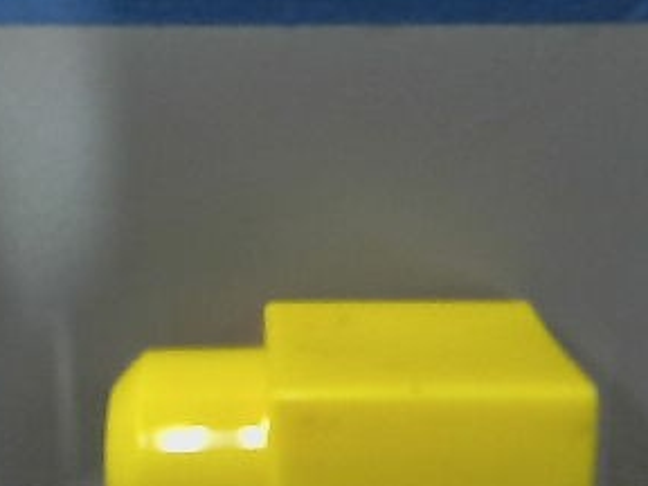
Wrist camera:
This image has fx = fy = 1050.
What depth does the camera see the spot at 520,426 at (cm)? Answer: Approx. 12.6 cm.
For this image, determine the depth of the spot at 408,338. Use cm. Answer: Approx. 14.1 cm.
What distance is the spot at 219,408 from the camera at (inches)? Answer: Approx. 5.4 in.
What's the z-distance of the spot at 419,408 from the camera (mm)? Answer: Approx. 125 mm.
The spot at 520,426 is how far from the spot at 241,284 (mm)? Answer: Approx. 53 mm.
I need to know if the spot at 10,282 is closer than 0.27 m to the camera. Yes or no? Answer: Yes.
